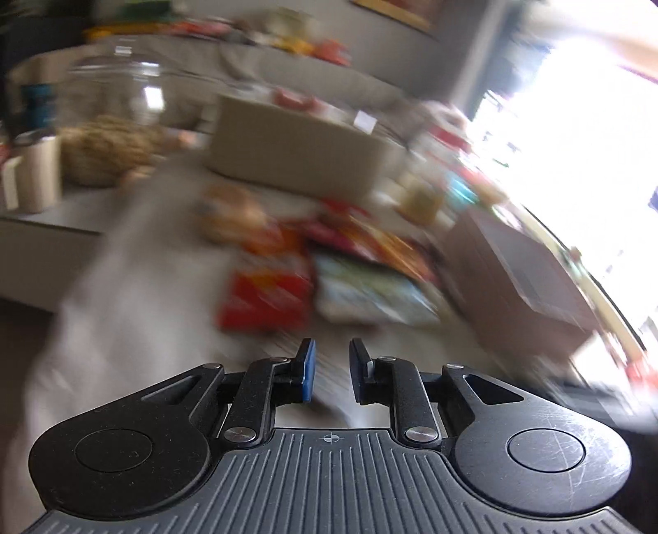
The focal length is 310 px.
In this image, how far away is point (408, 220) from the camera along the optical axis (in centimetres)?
42.5

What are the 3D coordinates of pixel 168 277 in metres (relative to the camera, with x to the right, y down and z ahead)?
(-0.119, 0.005, 0.207)

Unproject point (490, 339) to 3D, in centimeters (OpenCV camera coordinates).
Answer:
(15.4, 6.5, 25.9)

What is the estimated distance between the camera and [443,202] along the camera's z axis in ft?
1.342

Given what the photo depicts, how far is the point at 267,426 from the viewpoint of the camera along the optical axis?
0.064 m

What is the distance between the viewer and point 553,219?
243.7 cm

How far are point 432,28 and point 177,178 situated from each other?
7.760ft

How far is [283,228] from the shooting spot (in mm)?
256

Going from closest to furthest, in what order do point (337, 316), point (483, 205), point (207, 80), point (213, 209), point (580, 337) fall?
point (337, 316) → point (213, 209) → point (580, 337) → point (483, 205) → point (207, 80)

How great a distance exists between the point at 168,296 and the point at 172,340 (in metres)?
0.037

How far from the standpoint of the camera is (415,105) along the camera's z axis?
61.44 inches

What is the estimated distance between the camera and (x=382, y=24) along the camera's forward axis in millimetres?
1630

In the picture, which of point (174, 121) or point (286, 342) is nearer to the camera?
point (286, 342)

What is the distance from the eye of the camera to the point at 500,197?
0.413m

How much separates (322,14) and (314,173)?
2028 mm

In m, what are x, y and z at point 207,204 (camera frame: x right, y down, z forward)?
(-0.103, -0.057, 0.245)

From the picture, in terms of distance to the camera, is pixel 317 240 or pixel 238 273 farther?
pixel 317 240

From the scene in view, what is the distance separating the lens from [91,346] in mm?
143

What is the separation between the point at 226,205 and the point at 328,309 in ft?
0.401

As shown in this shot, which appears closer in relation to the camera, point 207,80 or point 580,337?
point 580,337

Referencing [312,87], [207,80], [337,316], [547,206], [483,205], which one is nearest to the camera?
[337,316]

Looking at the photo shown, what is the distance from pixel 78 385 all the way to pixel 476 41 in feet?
7.516

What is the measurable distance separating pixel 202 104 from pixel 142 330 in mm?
1387
